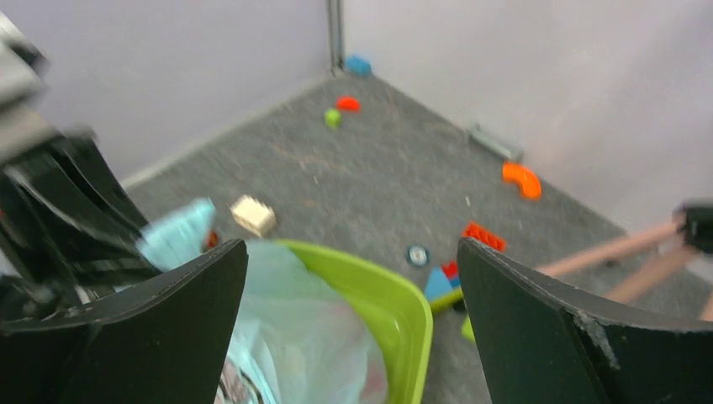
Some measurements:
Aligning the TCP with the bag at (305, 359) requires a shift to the left.
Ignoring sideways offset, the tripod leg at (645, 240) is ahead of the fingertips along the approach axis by 9.9 centimeters.
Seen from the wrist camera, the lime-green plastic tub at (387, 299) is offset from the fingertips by 4.8 centimeters to the right.
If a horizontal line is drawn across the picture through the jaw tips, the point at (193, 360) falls below it.
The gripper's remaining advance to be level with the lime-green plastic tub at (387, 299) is 14.4 centimeters.
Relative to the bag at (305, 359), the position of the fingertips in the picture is higher.
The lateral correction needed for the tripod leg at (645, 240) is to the right.
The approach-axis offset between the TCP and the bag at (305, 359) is 2.0 centimeters.
